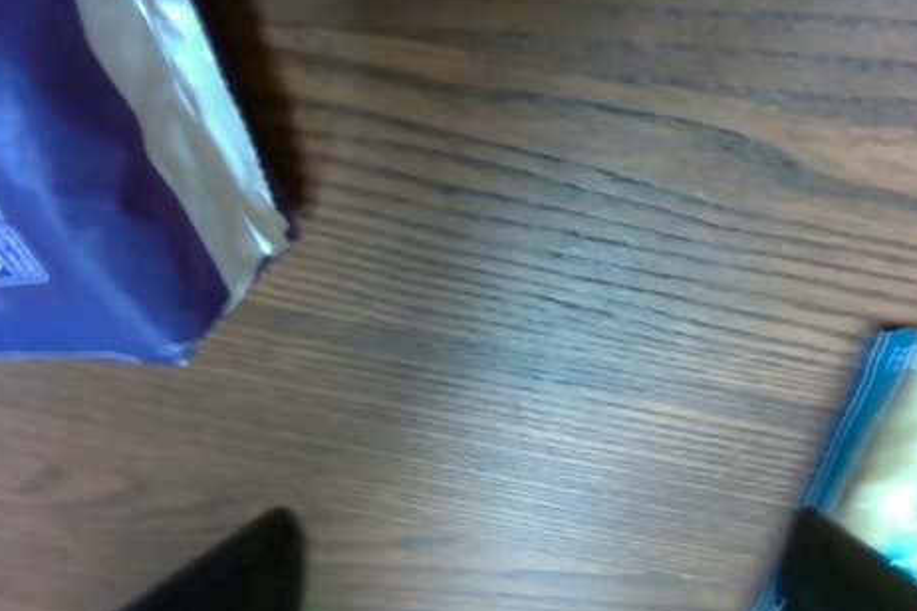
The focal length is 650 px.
So how far away from us is the packet @ (94, 227) in this picture?
9.5 cm.

Checking alignment with the packet @ (94, 227): does the arm go left or right?
Left.

Robot, how far up or down in your own frame do you need to shift to line up with the packet @ (94, 227)?
Up 4.2 cm.

